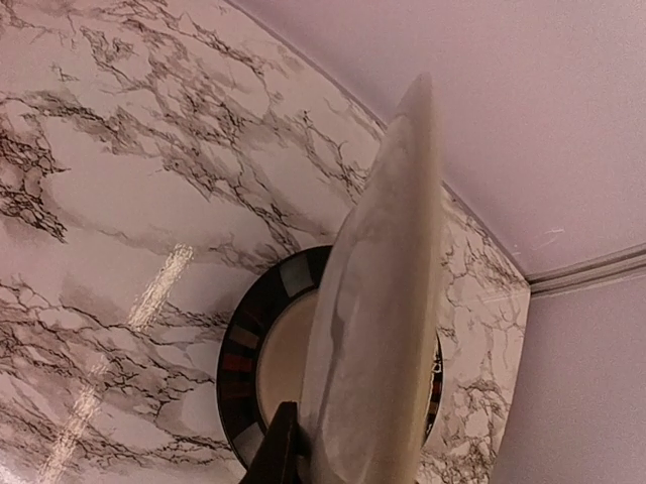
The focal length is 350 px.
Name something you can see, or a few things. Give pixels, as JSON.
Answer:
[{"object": "pale plate", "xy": [379, 303]}]

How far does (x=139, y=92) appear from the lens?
26.3 cm

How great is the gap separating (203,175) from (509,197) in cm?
40.0

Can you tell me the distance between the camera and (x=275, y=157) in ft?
1.043

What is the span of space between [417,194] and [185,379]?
22.2 cm

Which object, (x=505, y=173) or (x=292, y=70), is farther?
(x=505, y=173)

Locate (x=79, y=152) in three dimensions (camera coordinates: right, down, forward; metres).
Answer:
(-0.185, -0.068, 0.225)

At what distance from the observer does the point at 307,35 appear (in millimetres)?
371

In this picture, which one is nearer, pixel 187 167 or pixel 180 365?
pixel 180 365

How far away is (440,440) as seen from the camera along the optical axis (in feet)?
1.082

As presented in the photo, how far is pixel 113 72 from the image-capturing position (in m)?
0.254

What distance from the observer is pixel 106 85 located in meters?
0.248

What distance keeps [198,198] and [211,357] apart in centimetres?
12.5

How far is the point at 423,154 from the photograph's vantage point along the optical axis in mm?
74

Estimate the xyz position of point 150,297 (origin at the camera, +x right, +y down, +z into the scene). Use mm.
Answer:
(-118, 42, 229)

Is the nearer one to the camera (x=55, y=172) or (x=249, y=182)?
(x=55, y=172)

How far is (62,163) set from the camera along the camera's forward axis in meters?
0.215

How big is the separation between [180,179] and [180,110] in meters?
0.069
